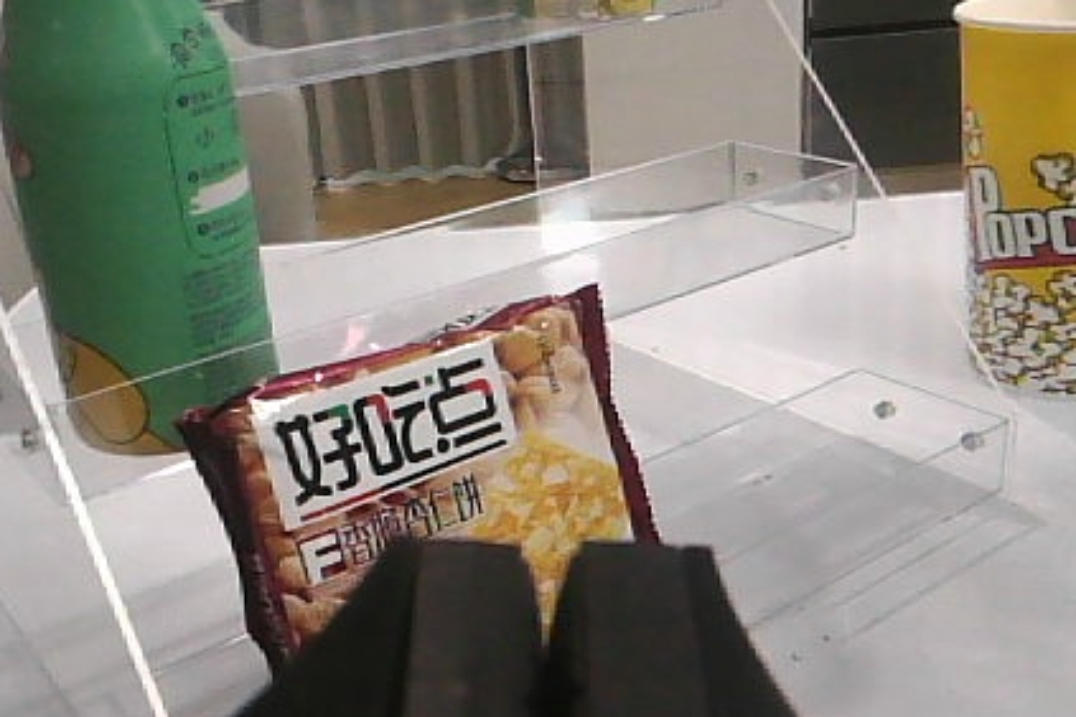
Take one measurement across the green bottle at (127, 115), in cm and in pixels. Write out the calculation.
True size ≈ 6.4 cm
Endpoints: (3, 136), (236, 97)
Size in the image = sqrt((236 - 3)^2 + (136 - 97)^2) = 236 px
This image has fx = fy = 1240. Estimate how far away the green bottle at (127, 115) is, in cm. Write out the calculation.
Depth = focal length * true size / size in the image = 1240 * 6.4 / 236 = 33.6 cm
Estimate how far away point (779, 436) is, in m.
0.58
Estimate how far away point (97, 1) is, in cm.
33.5
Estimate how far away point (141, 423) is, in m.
0.37
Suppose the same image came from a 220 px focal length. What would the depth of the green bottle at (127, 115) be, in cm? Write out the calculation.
Depth = focal length * true size / size in the image = 220 * 6.4 / 236 = 6.0 cm
